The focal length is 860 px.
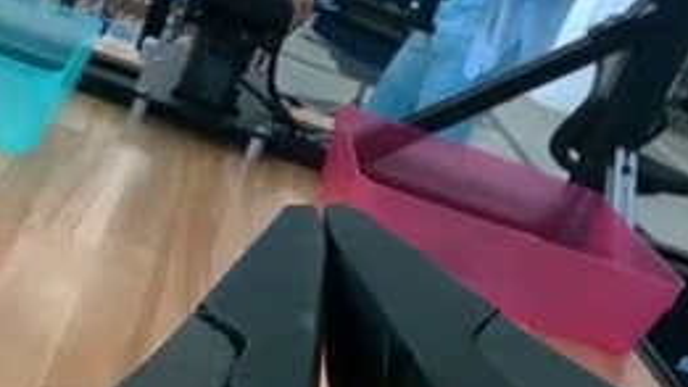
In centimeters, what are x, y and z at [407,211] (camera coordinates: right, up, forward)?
(4.2, -1.2, 60.9)

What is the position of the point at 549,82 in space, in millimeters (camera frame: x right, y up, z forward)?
(191, 105, 818)

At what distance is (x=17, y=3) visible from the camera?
0.721 metres

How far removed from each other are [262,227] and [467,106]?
0.810 feet

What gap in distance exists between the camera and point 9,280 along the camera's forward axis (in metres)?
0.451

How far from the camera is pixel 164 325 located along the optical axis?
47.3 cm

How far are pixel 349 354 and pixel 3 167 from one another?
0.528m

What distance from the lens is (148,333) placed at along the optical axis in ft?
1.511

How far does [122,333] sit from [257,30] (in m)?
0.372

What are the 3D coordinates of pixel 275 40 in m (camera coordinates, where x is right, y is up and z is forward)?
(-0.062, 0.137, 0.754)

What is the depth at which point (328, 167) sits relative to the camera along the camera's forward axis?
2.492ft

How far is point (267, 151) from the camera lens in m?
0.784

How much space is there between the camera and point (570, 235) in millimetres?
812

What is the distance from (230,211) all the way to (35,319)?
22.8cm

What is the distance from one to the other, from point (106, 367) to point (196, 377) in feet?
1.236

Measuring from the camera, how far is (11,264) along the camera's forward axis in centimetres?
46.5

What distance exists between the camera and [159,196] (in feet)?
2.020
